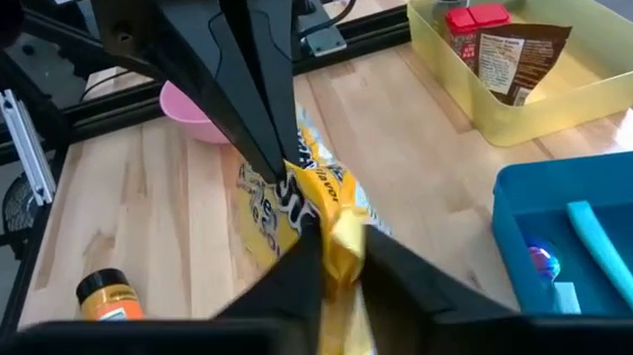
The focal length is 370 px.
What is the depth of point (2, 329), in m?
0.371
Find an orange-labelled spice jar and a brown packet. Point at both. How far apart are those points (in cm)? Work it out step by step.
Orange-labelled spice jar: pixel (108, 301), depth ≈ 31.9 cm
Brown packet: pixel (519, 47), depth ≈ 34.9 cm
Gap in the image plane ≈ 44.7 cm
Depth gap = 34.9 - 31.9 = 3.0 cm
Total distance = sqrt(gap in the image plane^2 + depth gap^2) = sqrt(44.7^2 + 3.0^2) = 44.8 cm
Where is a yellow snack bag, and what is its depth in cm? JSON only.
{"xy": [319, 193], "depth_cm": 10.3}
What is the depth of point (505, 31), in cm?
34.7
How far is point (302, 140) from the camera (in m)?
0.124
